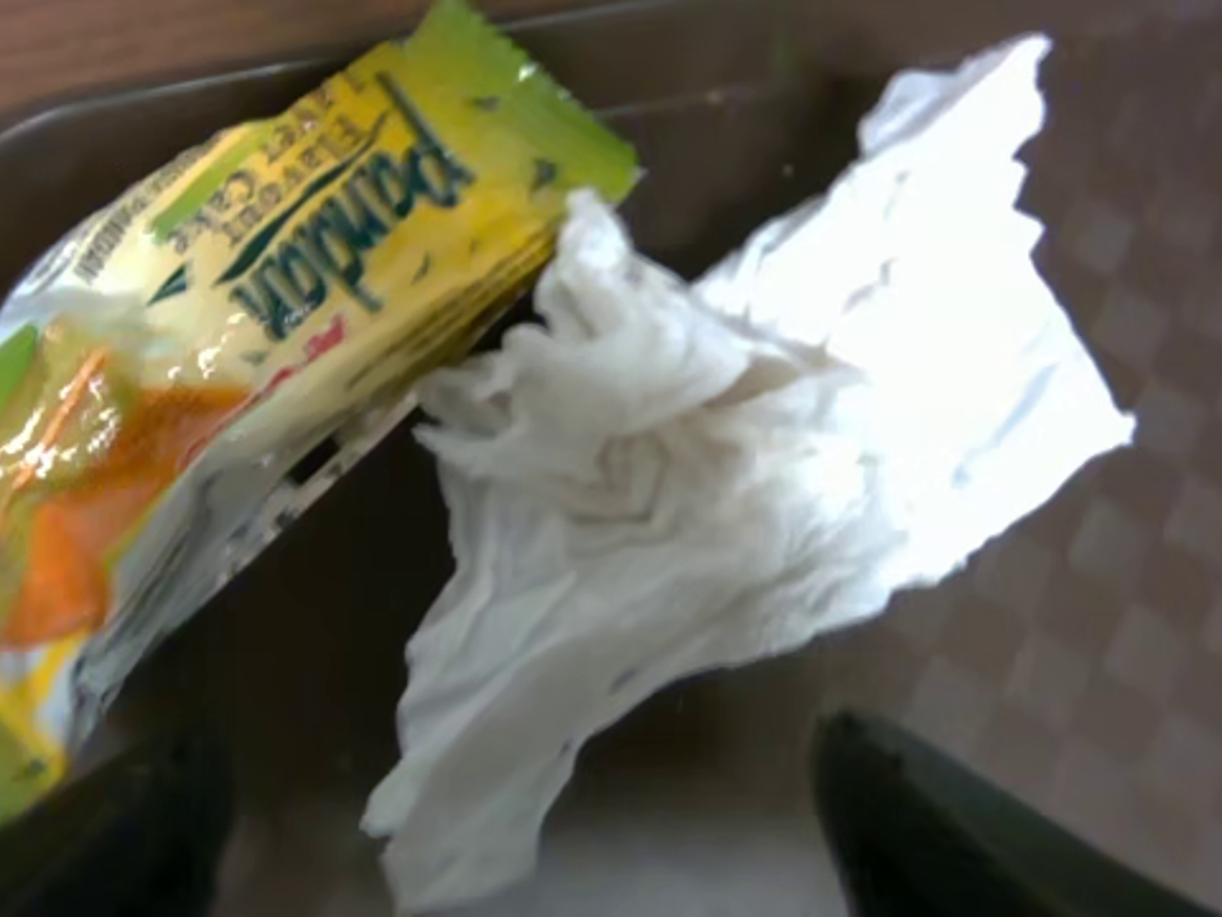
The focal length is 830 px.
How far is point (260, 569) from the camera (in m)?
0.132
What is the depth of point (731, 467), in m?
0.110
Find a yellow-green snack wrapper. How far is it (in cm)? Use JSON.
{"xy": [21, 523], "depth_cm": 10.8}
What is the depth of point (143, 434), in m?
0.112
